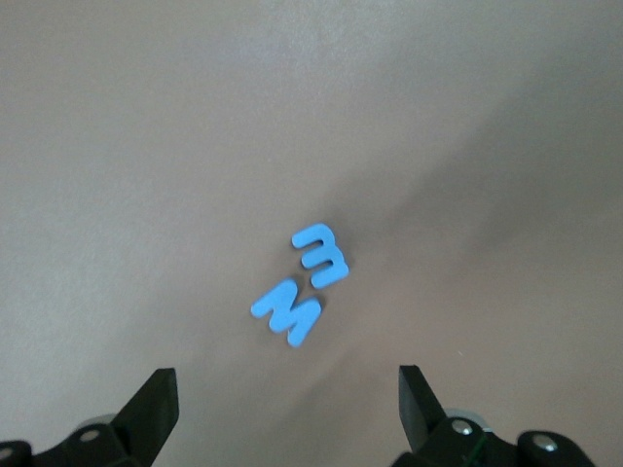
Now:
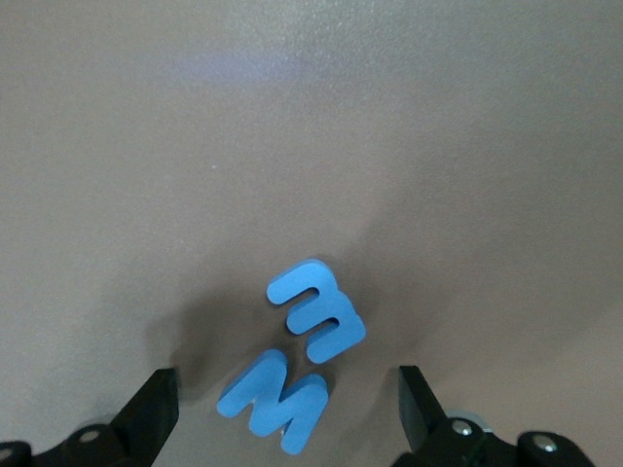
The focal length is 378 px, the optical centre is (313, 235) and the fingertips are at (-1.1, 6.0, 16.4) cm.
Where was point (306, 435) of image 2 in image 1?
[304, 334]
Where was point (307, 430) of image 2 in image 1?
[305, 331]
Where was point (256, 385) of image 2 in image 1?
[277, 299]
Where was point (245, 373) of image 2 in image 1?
[271, 289]
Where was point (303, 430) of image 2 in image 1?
[302, 331]
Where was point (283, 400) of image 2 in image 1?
[293, 310]
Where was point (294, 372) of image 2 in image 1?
[302, 292]
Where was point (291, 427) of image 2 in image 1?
[295, 329]
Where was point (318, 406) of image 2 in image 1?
[314, 316]
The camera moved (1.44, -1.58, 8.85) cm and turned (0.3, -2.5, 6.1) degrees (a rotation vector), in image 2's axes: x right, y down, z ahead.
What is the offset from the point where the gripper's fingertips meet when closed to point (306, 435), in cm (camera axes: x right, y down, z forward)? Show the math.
Same point in image 1: (304, 334)
Lens distortion: small
With the camera's turn undone = (304, 334) rotated by (-0.3, 2.5, -6.1) degrees = (331, 336)
Disparity in y = 336 - 435 = -99 px
Pixels from centre = 336 - 235 = 101 px
Depth = (focal length × move down - pixels from centre × move ahead) / disparity = (378 × (-1.58) - 101 × 8.85) / (-99) = (-597.24 - 893.85) / (-99) = -1491.09 / (-99) = 15.1 cm
Right of the camera = (x - centre x) × depth / focal length = (306 - 313) × 15.1 / 378 = -0.3 cm
Down from the camera = (y - centre y) × depth / focal length = (435 - 235) × 15.1 / 378 = 8.0 cm
From the fingertips = (right, down, depth) - fingertips = (-0.3, 8.0, 15.1) - (-1.1, 6.0, 16.4) = (0.8, 2.0, -1.3) cm
Between the fingers? no
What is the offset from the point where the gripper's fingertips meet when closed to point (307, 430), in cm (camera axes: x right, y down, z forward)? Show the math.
Same point in image 1: (305, 331)
Lens distortion: small
With the camera's turn undone = (305, 331) rotated by (-0.3, 2.5, -6.1) degrees = (332, 333)
Disparity in y = 333 - 430 = -97 px
Pixels from centre = 333 - 235 = 98 px
Depth = (focal length × move down - pixels from centre × move ahead) / disparity = (378 × (-1.58) - 98 × 8.85) / (-97) = (-597.24 - 867.3) / (-97) = -1464.54 / (-97) = 15.1 cm
Right of the camera = (x - centre x) × depth / focal length = (307 - 313) × 15.1 / 378 = -0.2 cm
Down from the camera = (y - centre y) × depth / focal length = (430 - 235) × 15.1 / 378 = 7.8 cm
From the fingertips = (right, down, depth) - fingertips = (-0.2, 7.8, 15.1) - (-1.1, 6.0, 16.4) = (0.9, 1.8, -1.3) cm
Between the fingers? maybe
